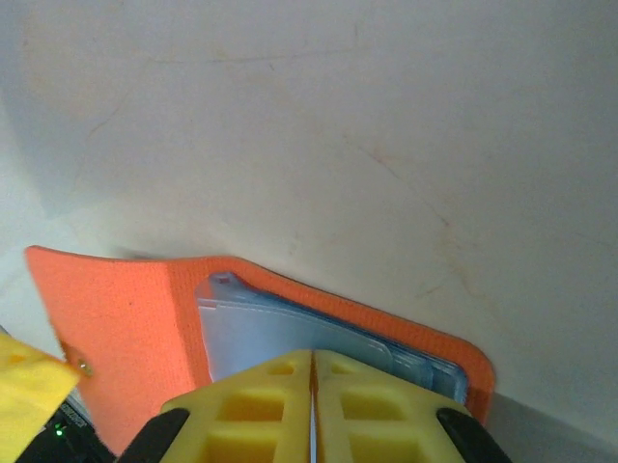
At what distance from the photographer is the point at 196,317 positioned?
0.125 meters

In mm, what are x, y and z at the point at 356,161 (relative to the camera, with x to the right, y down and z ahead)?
(10, -14, 75)

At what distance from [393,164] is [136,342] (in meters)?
0.124

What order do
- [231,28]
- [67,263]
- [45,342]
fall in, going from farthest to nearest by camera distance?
[45,342] > [67,263] > [231,28]

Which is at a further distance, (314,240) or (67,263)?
(67,263)

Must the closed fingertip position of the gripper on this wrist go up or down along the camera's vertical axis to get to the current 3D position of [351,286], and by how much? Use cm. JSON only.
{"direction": "up", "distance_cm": 2.1}

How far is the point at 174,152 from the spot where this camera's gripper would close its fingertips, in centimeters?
7.1

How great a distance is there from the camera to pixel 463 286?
71mm

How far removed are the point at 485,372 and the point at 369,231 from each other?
36 millimetres

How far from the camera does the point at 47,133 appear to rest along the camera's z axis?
15.9 cm

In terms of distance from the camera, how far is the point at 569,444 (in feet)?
0.228

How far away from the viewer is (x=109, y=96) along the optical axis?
12.0cm

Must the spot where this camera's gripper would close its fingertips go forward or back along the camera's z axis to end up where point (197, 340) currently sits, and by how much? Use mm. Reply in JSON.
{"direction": "forward", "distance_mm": 35}

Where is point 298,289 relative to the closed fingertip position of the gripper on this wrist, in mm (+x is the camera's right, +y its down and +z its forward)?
(-3, -19, 4)

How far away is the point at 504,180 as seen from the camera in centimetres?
6.0

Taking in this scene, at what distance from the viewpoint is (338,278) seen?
0.293 feet

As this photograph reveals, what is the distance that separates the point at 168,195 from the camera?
0.120m

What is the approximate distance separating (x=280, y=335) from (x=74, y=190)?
0.400 ft

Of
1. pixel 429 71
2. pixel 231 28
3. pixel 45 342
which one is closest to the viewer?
pixel 429 71

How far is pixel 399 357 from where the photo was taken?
0.083 m

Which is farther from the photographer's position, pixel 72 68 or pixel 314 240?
pixel 72 68

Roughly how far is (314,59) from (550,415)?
80 millimetres

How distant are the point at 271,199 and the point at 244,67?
0.100 ft

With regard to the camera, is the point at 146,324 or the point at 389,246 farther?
the point at 146,324

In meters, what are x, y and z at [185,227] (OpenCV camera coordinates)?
(-0.039, -0.001, 0.121)

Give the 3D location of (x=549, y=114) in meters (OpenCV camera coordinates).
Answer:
(0.034, -0.017, 0.053)

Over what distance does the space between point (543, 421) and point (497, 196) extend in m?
0.045
